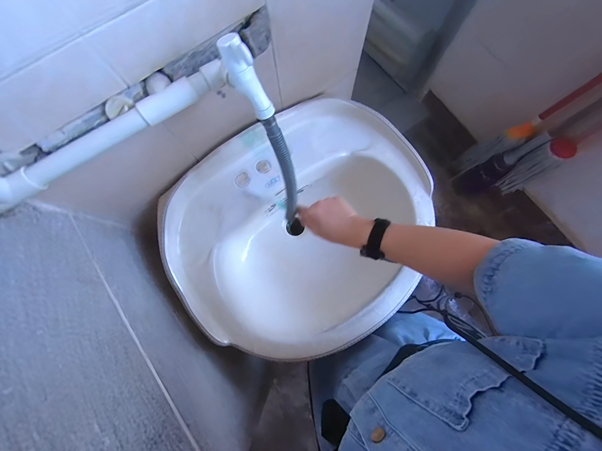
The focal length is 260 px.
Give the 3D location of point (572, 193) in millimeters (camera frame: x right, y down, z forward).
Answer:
(1012, -118, 977)

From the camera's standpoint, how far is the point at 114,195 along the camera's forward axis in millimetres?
480

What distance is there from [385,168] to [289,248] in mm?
299

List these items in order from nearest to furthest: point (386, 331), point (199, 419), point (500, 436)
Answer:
point (500, 436), point (199, 419), point (386, 331)

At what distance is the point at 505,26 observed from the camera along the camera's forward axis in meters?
0.836

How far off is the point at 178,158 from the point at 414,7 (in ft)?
3.803

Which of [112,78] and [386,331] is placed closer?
[112,78]

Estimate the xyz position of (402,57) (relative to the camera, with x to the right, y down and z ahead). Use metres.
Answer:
(0.492, -0.815, 1.274)

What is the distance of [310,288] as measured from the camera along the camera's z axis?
0.665 meters

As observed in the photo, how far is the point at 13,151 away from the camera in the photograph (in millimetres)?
301

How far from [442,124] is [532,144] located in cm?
46.6

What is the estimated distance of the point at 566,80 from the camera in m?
0.779

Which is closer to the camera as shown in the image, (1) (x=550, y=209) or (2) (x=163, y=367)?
(2) (x=163, y=367)

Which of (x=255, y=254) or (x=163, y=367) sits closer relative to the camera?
(x=163, y=367)

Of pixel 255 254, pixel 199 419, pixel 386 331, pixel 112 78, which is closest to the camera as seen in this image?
pixel 112 78

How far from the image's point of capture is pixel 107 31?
0.874 ft

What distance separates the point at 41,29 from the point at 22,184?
177 mm

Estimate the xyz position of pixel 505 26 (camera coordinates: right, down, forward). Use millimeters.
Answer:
(651, -635, 836)

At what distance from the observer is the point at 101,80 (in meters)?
0.301

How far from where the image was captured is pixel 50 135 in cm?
31.3

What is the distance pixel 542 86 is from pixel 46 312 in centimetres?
133.9

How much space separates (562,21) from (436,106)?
1.958 feet

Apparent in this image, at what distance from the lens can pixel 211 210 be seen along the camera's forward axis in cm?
53.3
